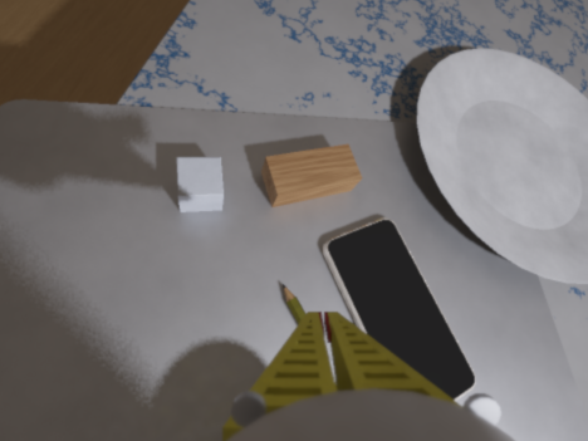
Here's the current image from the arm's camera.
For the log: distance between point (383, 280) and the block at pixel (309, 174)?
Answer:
Taking depth into account, point (383, 280) and the block at pixel (309, 174) are 0.103 m apart.
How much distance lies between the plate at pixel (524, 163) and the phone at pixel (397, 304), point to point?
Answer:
The 3D distance between the plate at pixel (524, 163) and the phone at pixel (397, 304) comes to 0.228 m.
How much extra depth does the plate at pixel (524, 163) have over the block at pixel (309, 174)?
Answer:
The extra depth of the plate at pixel (524, 163) over the block at pixel (309, 174) is 0.091 m.
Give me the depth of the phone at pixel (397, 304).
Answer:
The distance between the lens and the phone at pixel (397, 304) is 0.267 m.
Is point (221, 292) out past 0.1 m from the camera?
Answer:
Yes
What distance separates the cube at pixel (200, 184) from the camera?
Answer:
Relative to the camera, the cube at pixel (200, 184) sits at a depth of 0.239 m.
